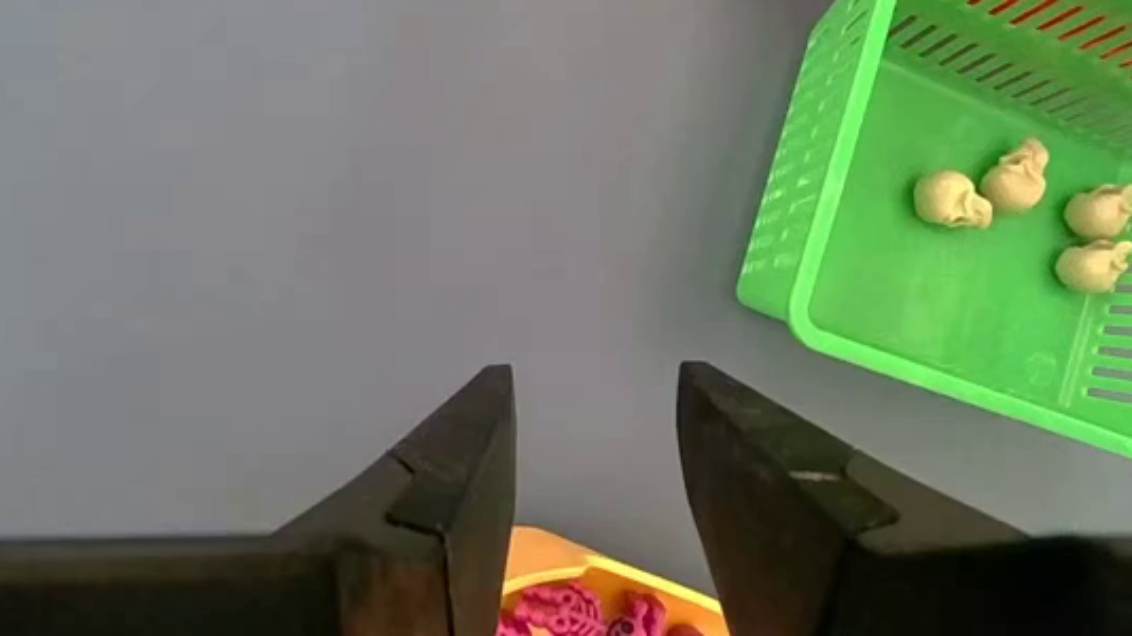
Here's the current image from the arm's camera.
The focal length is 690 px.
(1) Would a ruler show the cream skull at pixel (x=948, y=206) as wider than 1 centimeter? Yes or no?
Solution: Yes.
